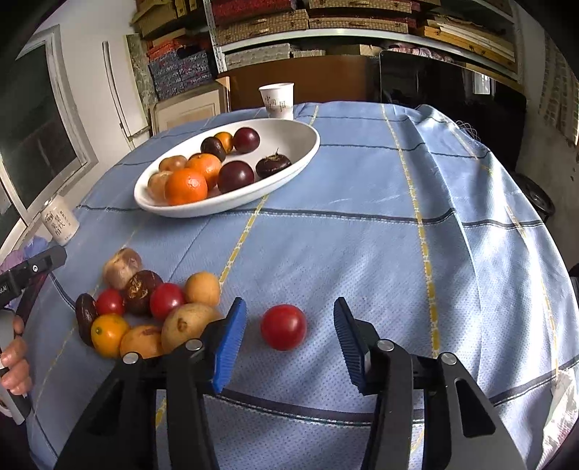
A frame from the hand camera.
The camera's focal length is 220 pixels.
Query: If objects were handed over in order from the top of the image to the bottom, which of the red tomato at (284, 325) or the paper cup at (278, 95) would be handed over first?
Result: the paper cup
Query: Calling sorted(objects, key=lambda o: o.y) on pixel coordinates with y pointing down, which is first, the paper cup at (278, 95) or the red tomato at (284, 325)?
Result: the paper cup
